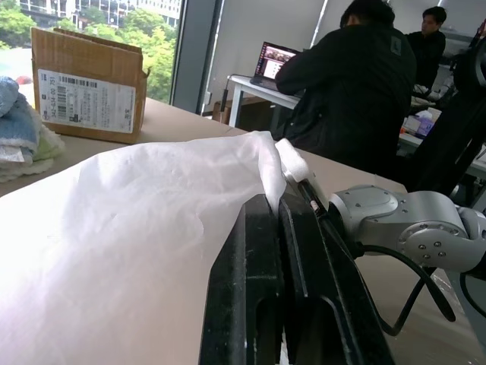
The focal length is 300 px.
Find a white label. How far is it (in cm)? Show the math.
Position in the image: (73, 100)
Edges: (81, 126), (88, 78)
Size in pixels = sqrt((88 - 81)^2 + (126 - 78)^2) = 49 px
Real size ≈ 6.6 cm
Distance from the camera = focal length * real size / size in pixels = 300 * 6.6 / 49 = 40.4 cm
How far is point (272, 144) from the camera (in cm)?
11.7
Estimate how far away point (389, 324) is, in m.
0.274
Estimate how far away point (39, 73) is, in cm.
37.2
